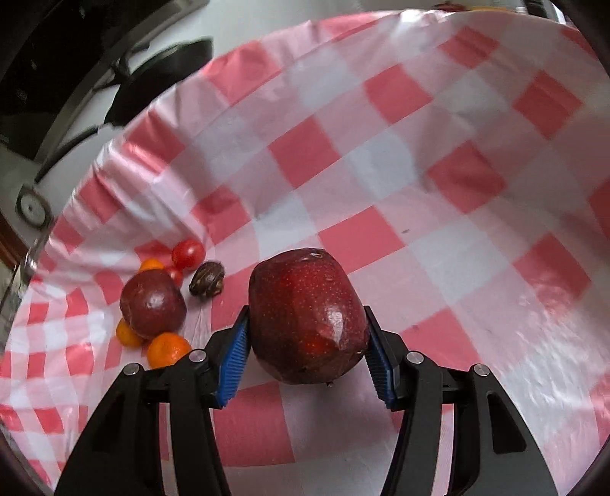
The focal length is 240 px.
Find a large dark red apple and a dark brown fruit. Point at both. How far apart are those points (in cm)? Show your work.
Large dark red apple: at (307, 318), depth ≈ 8.0 cm
Dark brown fruit: at (206, 283), depth ≈ 18.6 cm
Gap in the image plane ≈ 8.5 cm
Depth gap = 18.6 - 8.0 = 10.6 cm
Straight-line distance = sqrt(gap in the image plane^2 + depth gap^2) = sqrt(8.5^2 + 10.6^2) = 13.6 cm
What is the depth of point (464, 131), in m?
0.151
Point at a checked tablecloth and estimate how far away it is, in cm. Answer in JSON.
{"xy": [438, 198], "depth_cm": 17.1}
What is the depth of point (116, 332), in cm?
18.6
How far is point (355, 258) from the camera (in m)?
0.170
